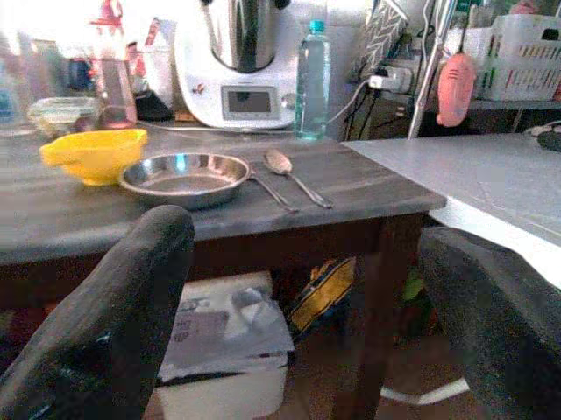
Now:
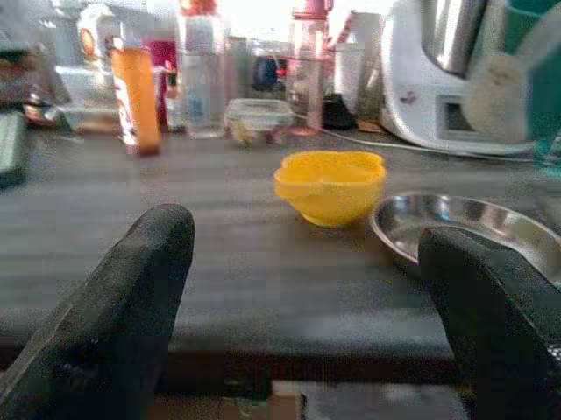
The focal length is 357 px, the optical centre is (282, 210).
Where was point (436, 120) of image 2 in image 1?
[222, 105]
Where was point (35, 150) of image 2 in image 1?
out of view
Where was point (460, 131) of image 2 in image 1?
[241, 113]
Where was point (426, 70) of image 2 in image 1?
[213, 67]
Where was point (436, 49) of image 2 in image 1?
[219, 51]
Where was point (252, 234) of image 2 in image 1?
[32, 196]
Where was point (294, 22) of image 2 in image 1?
[90, 27]
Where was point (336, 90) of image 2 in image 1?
[150, 87]
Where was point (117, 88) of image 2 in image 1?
out of view
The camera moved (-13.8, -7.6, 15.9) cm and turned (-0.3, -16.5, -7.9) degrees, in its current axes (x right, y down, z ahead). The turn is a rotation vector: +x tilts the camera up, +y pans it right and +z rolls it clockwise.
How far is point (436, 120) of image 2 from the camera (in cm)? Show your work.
Same point in image 1: (222, 105)
Lens distortion: small
With the camera's turn undone = (222, 105) rotated by (0.3, 16.5, 7.9) degrees = (340, 103)
Parallax in x = 340 - 436 = -96 px
Pixels from centre = 340 - 282 = 58 px
Depth = (focal length · move right - pixels from centre · move ahead) / parallax = (357 · (-13.8) - 58 · 15.9) / (-96) = (-4926.6 - 922.2) / (-96) = -5848.8 / (-96) = 60.9 cm
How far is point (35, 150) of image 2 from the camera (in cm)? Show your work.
Same point in image 1: out of view, so can't triangulate
Estimated depth ≈ 55.3 cm
